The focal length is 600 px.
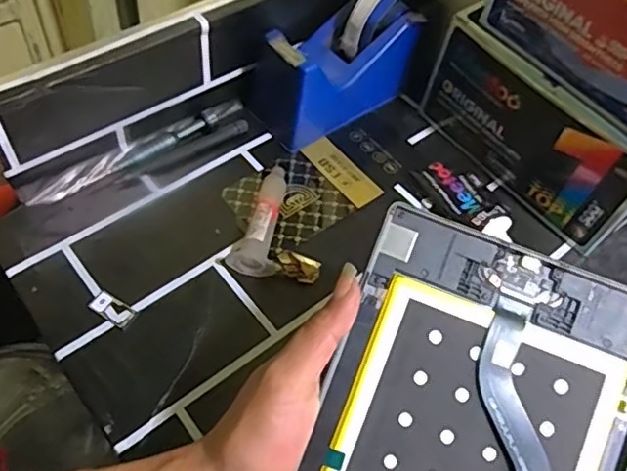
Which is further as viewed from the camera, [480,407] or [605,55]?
[605,55]

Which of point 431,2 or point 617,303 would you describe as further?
point 431,2

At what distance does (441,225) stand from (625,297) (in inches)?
3.69

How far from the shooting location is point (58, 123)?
0.40m

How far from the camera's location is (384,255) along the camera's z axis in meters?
0.30

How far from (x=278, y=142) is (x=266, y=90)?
42 millimetres

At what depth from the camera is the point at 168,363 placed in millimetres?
361

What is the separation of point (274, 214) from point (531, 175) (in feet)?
0.62

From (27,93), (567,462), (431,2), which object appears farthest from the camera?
(431,2)

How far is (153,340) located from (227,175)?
14.2 cm

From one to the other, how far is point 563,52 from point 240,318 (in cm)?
26.4

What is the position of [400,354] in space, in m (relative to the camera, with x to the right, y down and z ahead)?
(0.042, 0.058, 0.293)

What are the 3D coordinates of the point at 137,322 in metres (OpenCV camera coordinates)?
(-0.113, 0.056, 0.375)

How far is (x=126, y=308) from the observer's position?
37.8cm

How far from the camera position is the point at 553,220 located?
0.44 metres

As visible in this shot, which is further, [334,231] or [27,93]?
[334,231]

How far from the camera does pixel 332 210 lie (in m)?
0.44

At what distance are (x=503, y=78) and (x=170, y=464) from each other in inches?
12.84

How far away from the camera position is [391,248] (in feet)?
0.99

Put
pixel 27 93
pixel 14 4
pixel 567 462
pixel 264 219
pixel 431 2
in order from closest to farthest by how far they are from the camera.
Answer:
pixel 567 462, pixel 27 93, pixel 264 219, pixel 431 2, pixel 14 4

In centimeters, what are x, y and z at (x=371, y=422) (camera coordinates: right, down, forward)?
(2.8, 9.1, 28.9)

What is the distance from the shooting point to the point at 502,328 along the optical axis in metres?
0.29

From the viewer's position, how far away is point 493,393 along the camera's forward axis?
289mm
